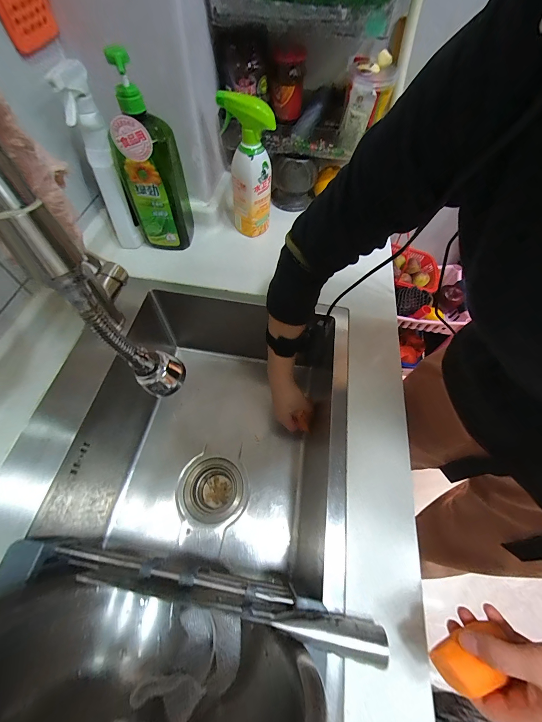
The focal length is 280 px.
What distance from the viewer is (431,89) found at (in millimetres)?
175

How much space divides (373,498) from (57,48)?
0.730 metres

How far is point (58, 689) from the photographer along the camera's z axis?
27.5cm

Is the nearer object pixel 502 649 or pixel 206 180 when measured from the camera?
pixel 502 649

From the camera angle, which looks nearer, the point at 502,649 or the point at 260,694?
the point at 502,649

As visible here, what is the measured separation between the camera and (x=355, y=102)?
1.617ft

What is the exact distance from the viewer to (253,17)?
1.332 feet

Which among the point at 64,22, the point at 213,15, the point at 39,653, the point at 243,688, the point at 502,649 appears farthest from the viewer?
the point at 64,22

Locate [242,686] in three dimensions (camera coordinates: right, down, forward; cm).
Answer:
(-2.9, 33.5, 30.9)

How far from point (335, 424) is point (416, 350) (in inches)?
26.90

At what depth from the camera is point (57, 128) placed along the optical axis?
0.410 metres

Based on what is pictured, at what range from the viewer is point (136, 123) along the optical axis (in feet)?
1.245

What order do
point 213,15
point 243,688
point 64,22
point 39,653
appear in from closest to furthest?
point 39,653
point 243,688
point 213,15
point 64,22

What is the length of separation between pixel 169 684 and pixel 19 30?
0.757 meters

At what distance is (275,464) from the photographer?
0.582 meters

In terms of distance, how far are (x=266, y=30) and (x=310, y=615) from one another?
2.590ft

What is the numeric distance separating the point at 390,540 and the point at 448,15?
773 millimetres

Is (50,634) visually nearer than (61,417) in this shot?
Yes

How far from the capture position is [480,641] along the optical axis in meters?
0.246

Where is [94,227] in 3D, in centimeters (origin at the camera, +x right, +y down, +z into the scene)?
(-33.1, -25.2, 52.3)

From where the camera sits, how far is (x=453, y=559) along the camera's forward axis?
2.119 feet

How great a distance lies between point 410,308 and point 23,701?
0.883 meters

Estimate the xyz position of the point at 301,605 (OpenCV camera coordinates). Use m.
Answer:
(0.034, 0.267, 0.324)
